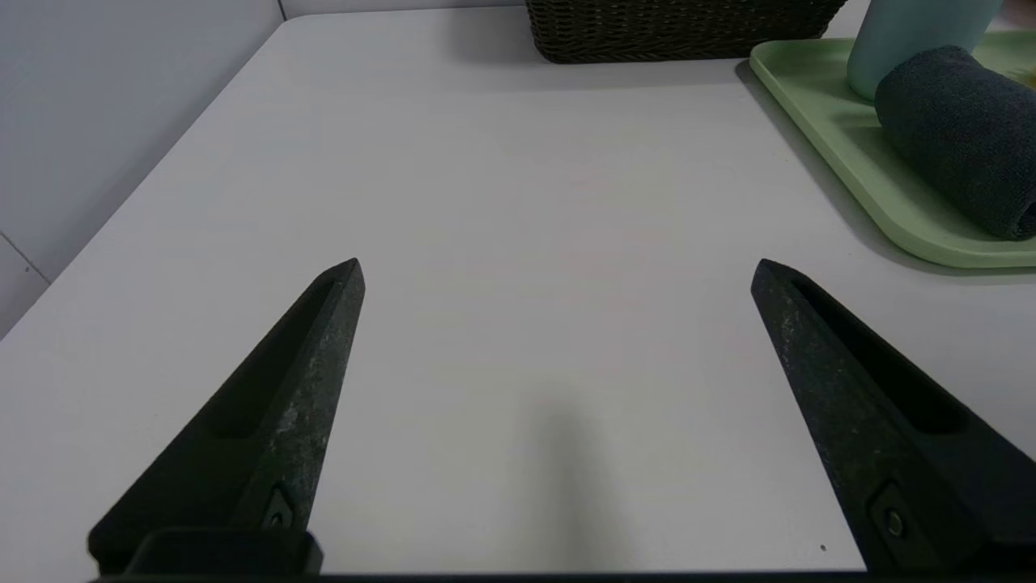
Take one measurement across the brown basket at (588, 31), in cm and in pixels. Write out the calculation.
Real span ≈ 23.0 cm
Edge pixels: (532, 31), (823, 31)
Apparent span = 823 - 532 = 291 px
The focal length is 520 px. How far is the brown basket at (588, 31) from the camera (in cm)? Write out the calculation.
Depth = focal length · real span / apparent span = 520 · 23.0 / 291 = 41.1 cm
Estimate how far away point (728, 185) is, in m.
0.305
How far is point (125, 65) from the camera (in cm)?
33.4
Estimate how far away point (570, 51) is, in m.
0.423
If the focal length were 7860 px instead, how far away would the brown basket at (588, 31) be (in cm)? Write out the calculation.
Depth = focal length · real span / apparent span = 7860 · 23.0 / 291 = 621.2 cm
